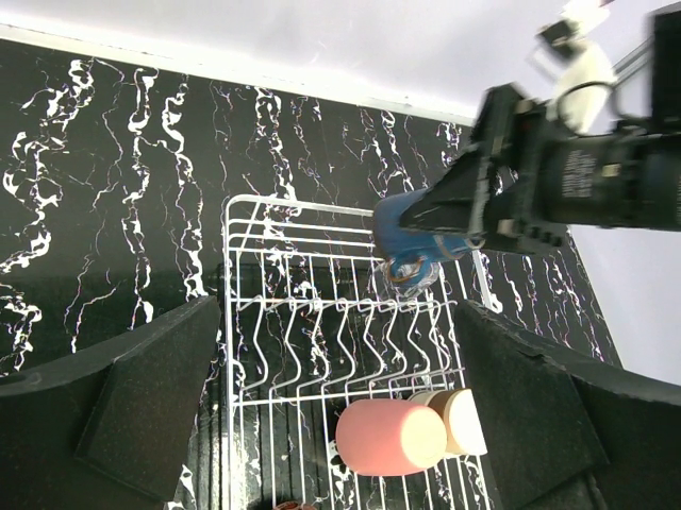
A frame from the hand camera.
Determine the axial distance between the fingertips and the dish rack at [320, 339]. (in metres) about 0.17 m
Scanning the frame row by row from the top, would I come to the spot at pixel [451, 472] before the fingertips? no
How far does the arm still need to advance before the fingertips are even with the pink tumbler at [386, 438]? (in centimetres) about 4 cm
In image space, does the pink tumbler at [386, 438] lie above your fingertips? no
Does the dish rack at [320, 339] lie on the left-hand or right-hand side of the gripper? left
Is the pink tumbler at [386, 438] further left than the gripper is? no
